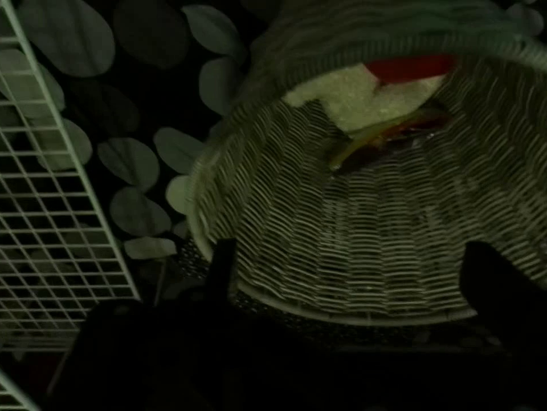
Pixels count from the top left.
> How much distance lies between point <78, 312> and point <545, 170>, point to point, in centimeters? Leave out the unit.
82.3
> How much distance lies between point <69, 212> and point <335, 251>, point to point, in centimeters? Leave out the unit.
40.9
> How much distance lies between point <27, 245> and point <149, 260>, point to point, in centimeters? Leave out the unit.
19.6
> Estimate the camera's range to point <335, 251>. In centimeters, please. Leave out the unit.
45.9
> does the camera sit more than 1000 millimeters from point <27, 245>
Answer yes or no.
no
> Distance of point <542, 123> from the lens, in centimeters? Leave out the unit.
33.0
